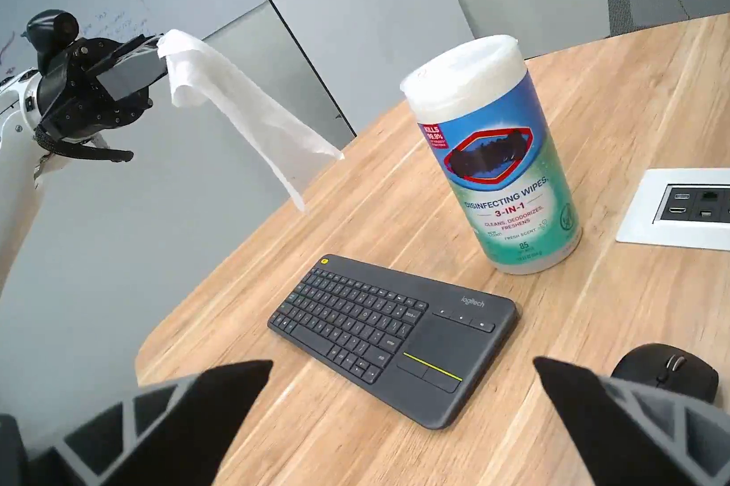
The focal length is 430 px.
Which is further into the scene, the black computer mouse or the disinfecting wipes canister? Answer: disinfecting wipes canister
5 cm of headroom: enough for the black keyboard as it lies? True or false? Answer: true
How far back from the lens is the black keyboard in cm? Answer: 41.6
